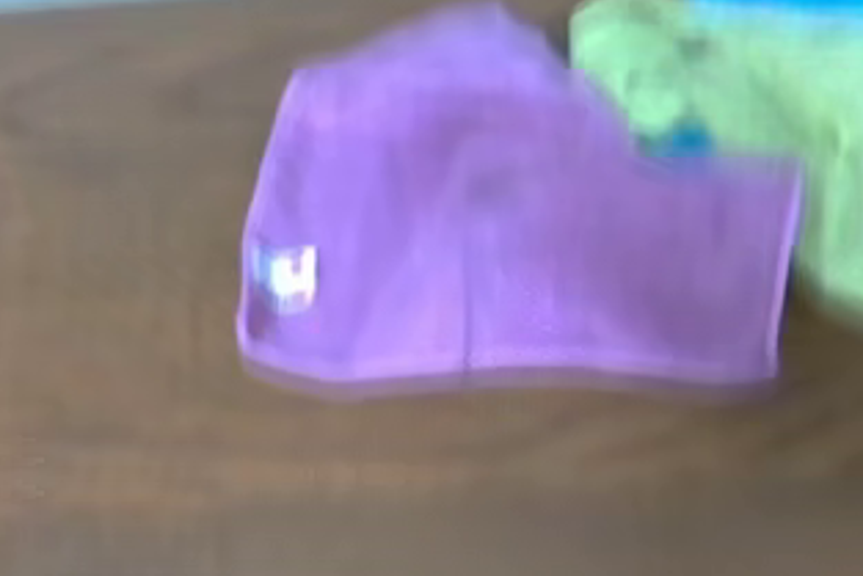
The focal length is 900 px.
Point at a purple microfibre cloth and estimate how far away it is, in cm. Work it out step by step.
Position in the image: (478, 249)
Endpoints: (255, 197), (798, 197)
Size in pixels = 798 - 255 = 543 px
Actual size: about 27.7 cm
Depth = focal length * actual size / size in pixels = 900 * 27.7 / 543 = 45.9 cm
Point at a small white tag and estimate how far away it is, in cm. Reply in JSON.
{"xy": [282, 265], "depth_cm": 47.4}
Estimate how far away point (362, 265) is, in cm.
47.1
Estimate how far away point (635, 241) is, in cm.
44.7
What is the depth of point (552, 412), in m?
0.435
